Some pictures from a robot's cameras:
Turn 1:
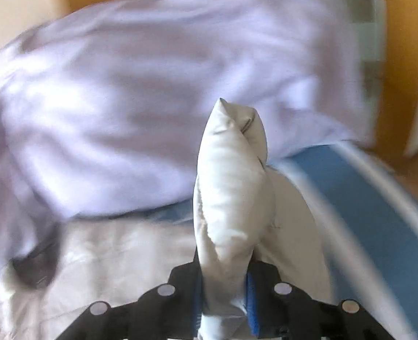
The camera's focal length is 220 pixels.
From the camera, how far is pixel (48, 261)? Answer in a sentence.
The distance from the camera to pixel (48, 261) is 28.3 centimetres.
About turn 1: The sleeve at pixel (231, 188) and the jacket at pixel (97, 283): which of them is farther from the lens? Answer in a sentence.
Measured from the camera, the farther of the sleeve at pixel (231, 188) and the jacket at pixel (97, 283) is the jacket.
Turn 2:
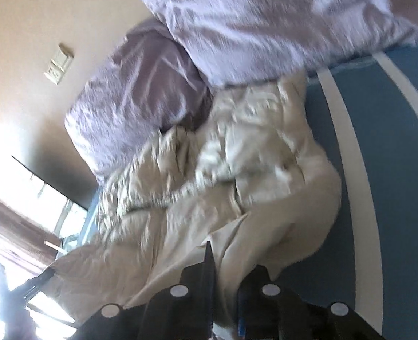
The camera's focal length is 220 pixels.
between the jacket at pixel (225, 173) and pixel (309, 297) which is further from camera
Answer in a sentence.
In this photo, of the jacket at pixel (225, 173) and pixel (309, 297), the more distant one is the jacket at pixel (225, 173).
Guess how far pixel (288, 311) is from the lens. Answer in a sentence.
The camera is separated from pixel (288, 311) by 5.9 centimetres.
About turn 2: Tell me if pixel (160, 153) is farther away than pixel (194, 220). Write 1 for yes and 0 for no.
1
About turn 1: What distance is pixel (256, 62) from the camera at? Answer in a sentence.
In camera coordinates, pixel (256, 62) has a depth of 23.5 centimetres.
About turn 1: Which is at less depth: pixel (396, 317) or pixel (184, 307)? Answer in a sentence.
In the depth comparison of pixel (396, 317) and pixel (184, 307), the closer one is pixel (184, 307).
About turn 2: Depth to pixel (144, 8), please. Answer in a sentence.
Measured from the camera, pixel (144, 8) is 50.1 centimetres away.
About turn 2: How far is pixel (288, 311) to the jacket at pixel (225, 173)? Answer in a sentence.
Pixel (288, 311) and the jacket at pixel (225, 173) are 24.9 centimetres apart.
